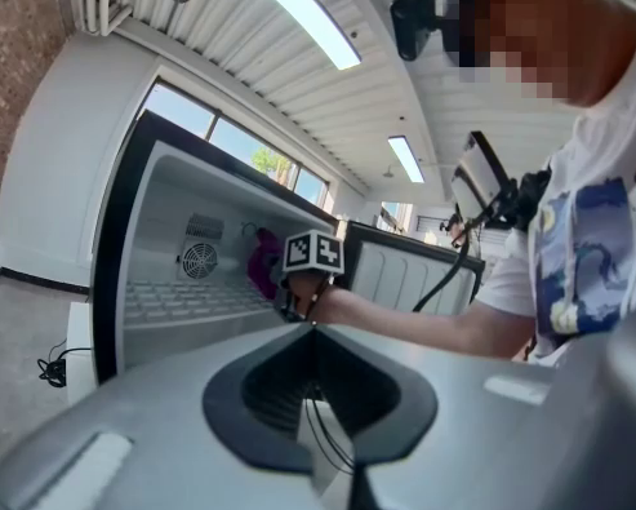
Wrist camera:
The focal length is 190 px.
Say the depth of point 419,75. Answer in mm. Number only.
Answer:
1168
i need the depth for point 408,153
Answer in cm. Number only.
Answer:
195.0
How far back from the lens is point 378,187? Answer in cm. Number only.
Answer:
399.1
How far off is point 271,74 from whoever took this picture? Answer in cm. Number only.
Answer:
154.2
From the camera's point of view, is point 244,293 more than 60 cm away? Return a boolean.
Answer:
False
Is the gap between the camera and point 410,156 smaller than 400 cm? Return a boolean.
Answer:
True
